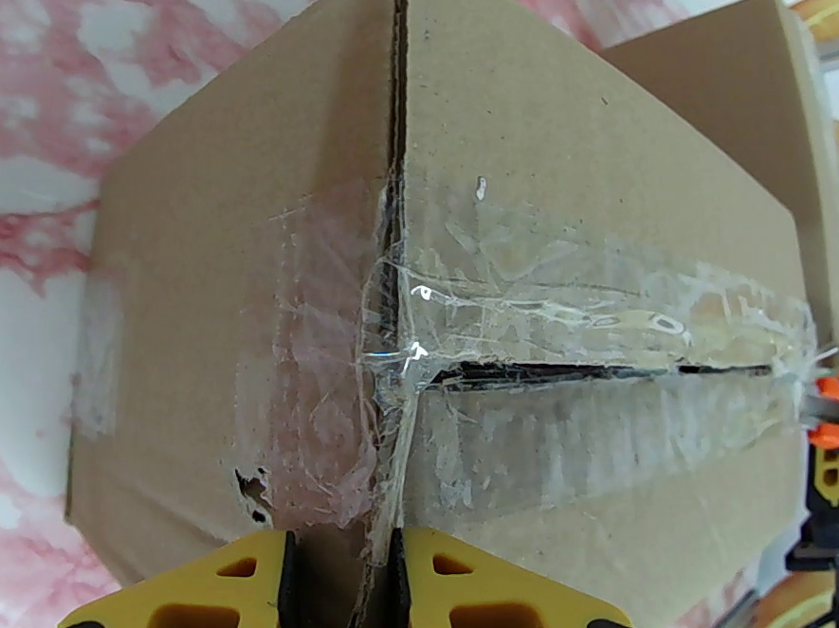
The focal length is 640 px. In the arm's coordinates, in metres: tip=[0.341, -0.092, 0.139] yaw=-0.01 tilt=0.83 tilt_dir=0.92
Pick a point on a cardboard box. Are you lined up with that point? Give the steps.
Cardboard box: pixel (422, 268)
Spot straight below the gripper: (308, 535)
Error right in the image: about 0.008 m
Error up in the image: about 0.041 m
Image right, in the arm's axes = (cos(yaw), sin(yaw)) = (cos(-0.01), sin(-0.01)) = (1.000, -0.010)
Image up, in the arm's axes = (-sin(yaw), cos(yaw)) = (0.010, 1.000)
Move = error right * image right + error up * image up = 0.008 * (1.000, -0.010) + 0.041 * (0.010, 1.000) = (0.008, 0.041) m
Target = tip + move = (0.341, -0.092) + (0.008, 0.041) = (0.349, -0.051) m
Length of the move = sqrt(0.008^2 + 0.041^2) = 0.042 m
Lined up (within 0.02 m)? 0.042 >= 0.02, so no
